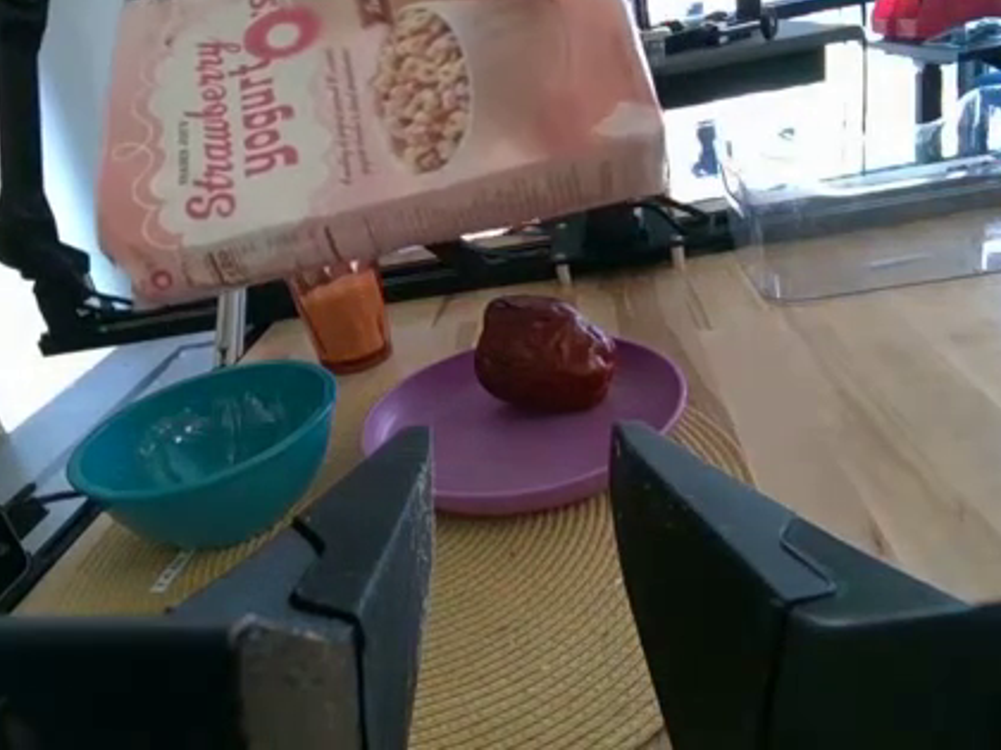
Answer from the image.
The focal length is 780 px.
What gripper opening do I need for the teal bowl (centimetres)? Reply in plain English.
The physical width of the teal bowl comes out to 12 centimetres.
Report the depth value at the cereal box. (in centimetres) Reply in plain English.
The distance from the camera to the cereal box is 39 centimetres.
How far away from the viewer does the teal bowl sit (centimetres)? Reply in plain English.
Relative to the camera, the teal bowl sits at a depth of 49 centimetres.
